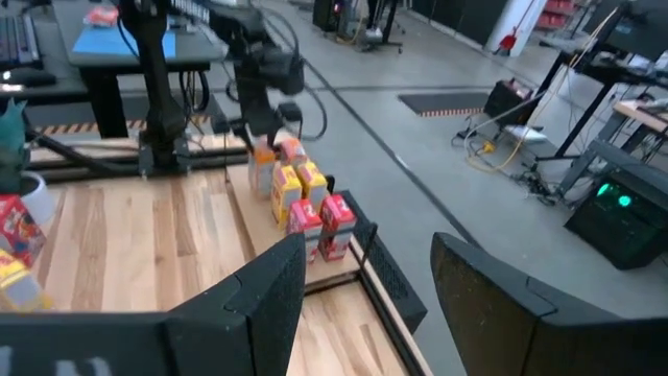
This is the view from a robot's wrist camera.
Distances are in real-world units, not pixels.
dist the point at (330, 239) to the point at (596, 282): 2.21 m
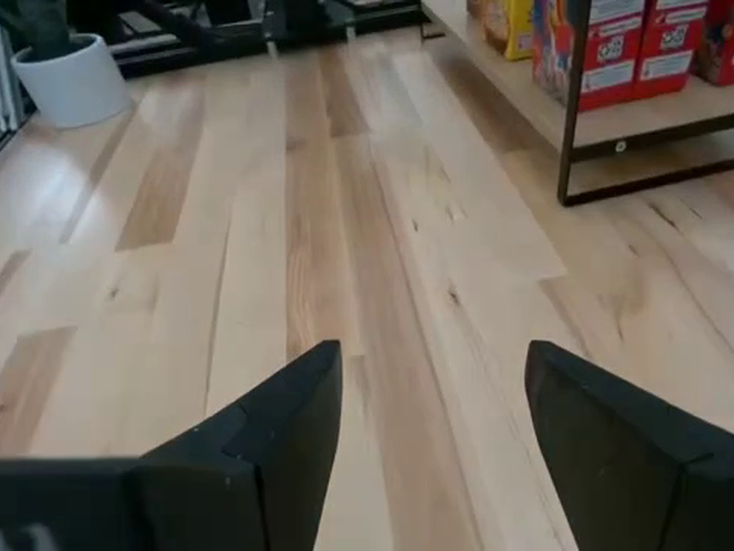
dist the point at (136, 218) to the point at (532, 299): 0.32 m
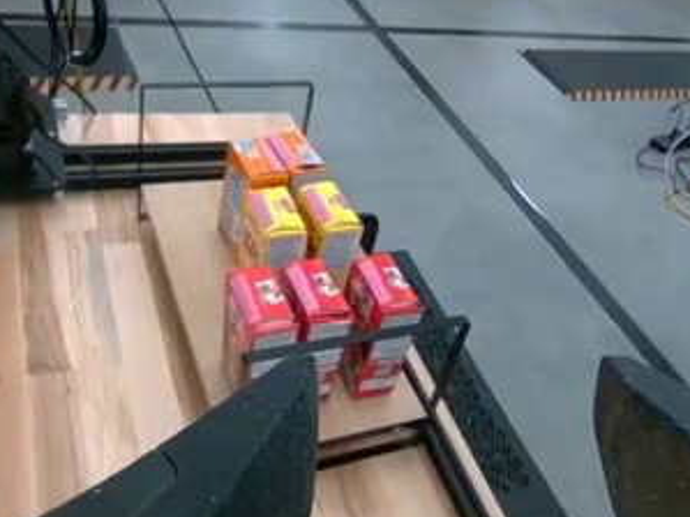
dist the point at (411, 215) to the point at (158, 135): 1.56 m
